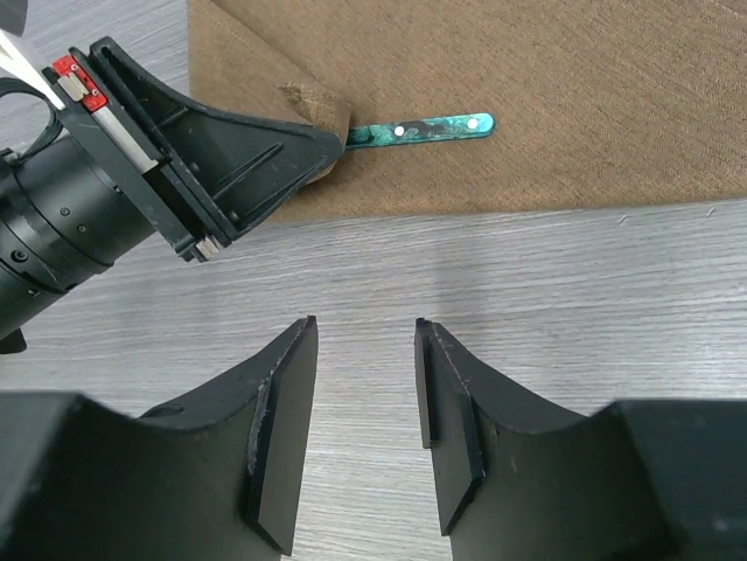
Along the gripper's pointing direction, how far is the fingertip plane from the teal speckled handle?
It's 16.2 cm.
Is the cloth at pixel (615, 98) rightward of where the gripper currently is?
Yes
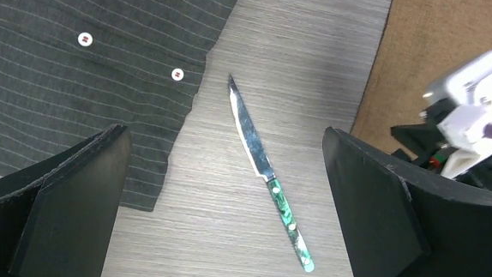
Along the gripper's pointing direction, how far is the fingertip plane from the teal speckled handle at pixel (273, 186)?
It's 7.5 cm.
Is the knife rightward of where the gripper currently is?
Yes
